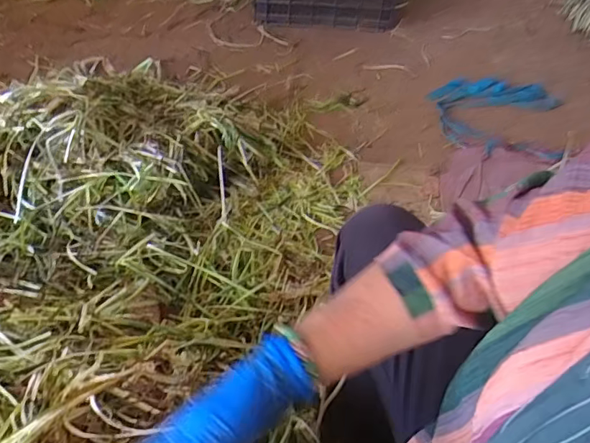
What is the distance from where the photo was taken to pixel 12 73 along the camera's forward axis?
4.566 feet

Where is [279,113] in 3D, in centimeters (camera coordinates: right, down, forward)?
(-4.3, -29.4, 134.7)

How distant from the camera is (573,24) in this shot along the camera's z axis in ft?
5.696

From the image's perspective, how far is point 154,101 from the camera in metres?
1.195

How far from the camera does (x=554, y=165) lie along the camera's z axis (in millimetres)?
1225

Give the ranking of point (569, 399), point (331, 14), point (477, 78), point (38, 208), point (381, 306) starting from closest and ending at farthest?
point (569, 399), point (381, 306), point (38, 208), point (477, 78), point (331, 14)

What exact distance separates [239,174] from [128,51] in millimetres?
732

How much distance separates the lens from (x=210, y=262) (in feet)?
3.188

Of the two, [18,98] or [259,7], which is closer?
[18,98]

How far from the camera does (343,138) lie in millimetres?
1297

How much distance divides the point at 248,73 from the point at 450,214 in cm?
116.7

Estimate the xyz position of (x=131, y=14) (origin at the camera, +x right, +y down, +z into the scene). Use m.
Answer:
(-0.546, -0.690, 1.647)

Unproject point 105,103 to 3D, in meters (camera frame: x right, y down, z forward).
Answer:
(-0.401, -0.250, 1.046)

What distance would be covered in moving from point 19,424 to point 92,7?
1.563 meters

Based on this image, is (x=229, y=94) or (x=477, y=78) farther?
(x=477, y=78)

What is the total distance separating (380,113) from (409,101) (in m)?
0.117

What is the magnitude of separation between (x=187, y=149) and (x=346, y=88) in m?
0.576

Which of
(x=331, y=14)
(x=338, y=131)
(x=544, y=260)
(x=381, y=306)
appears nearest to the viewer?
(x=544, y=260)

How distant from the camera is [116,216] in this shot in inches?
39.19

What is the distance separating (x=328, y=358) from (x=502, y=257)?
14.5 centimetres

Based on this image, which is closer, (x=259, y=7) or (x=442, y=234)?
(x=442, y=234)

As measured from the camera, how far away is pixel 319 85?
1.425 meters

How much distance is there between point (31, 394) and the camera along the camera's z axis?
494 millimetres
